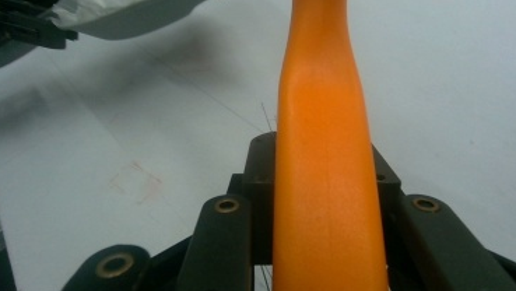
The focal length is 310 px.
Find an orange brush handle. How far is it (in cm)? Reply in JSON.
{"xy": [329, 262], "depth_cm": 6.4}
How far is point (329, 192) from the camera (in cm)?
7.1
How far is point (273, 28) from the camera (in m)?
0.356
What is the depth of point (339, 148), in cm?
7.6
